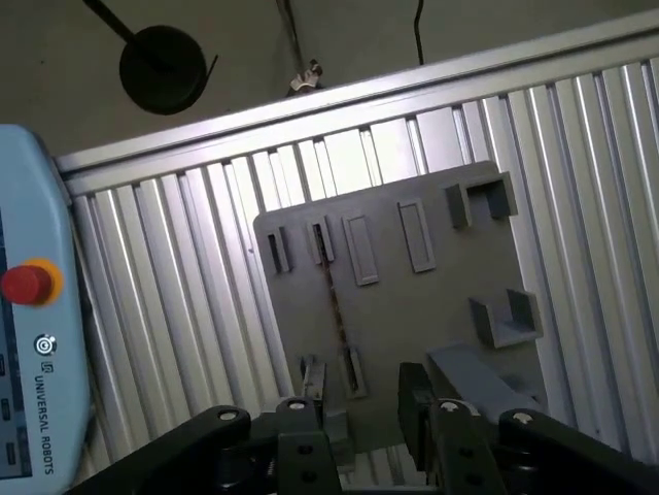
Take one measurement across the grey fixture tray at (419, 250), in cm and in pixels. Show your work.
Actual size ≈ 20.4 cm
Opposite edges: (283, 340), (521, 282)
Apparent size = √((521 − 283)² + (340 − 282)²) = 245 px
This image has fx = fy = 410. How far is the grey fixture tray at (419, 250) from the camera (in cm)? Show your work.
Depth = focal length × actual size / apparent size = 410 × 20.4 / 245 = 34.1 cm
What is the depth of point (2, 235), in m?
0.312
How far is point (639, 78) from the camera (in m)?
0.334
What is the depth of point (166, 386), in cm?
34.8
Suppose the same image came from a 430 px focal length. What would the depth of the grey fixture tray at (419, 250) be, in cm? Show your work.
Depth = focal length × actual size / apparent size = 430 × 20.4 / 245 = 35.8 cm
